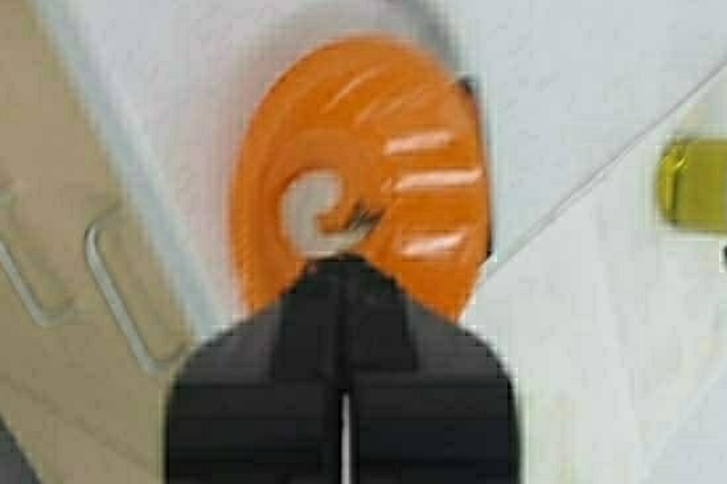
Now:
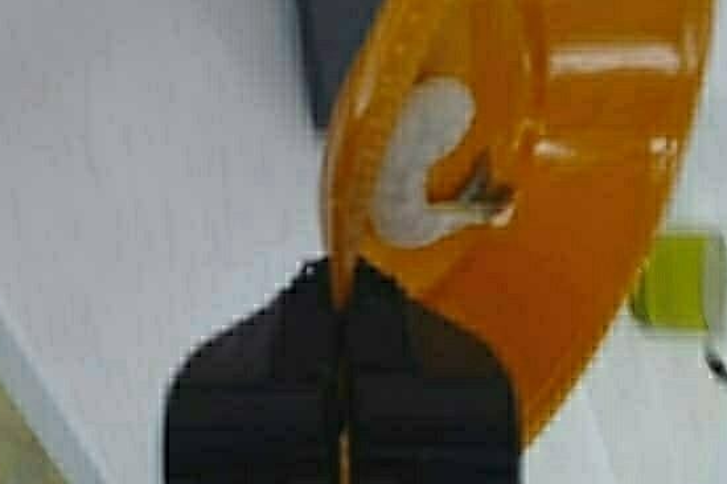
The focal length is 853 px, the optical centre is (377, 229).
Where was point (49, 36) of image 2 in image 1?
out of view
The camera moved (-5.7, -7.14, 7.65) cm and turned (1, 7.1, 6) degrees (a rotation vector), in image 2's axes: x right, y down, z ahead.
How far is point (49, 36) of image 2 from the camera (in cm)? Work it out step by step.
In image 1: out of view, so can't triangulate
Depth by eye ≈ 25.2 cm
